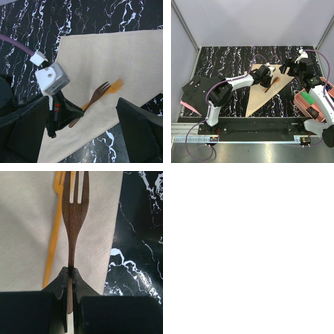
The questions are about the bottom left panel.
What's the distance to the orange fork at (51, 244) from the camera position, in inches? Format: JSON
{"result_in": 6.8}
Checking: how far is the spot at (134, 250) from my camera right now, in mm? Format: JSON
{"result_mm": 234}
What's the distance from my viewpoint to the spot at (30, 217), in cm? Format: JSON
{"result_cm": 15.9}
